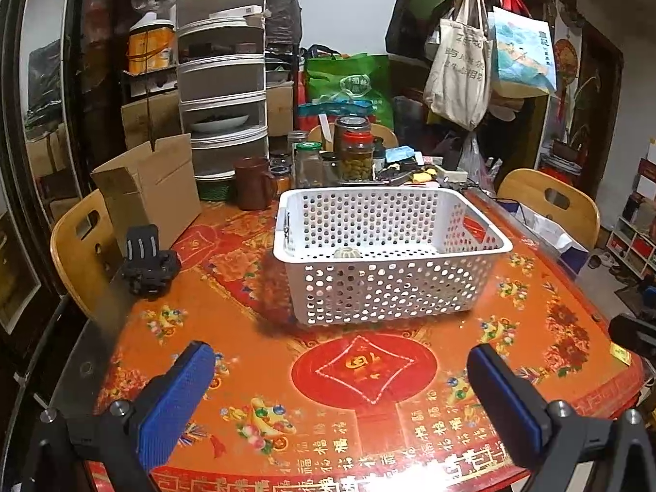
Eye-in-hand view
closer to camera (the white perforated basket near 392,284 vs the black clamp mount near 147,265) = the white perforated basket
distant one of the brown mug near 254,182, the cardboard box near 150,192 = the brown mug
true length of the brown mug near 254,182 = 5 inches
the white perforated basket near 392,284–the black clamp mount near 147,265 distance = 15 inches
